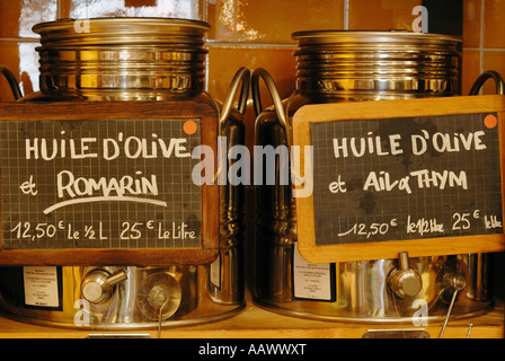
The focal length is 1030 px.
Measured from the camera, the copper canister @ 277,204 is 4.3 feet away.
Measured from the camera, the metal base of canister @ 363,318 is 4.1 feet away.
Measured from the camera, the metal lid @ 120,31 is 3.9 feet away.
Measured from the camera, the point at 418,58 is 4.1 feet away.
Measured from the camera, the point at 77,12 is 4.8 feet away.
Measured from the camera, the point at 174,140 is 4.0 feet away.
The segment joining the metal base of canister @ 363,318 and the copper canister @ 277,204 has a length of 0.6 feet.
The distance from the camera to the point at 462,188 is 4.1 feet.
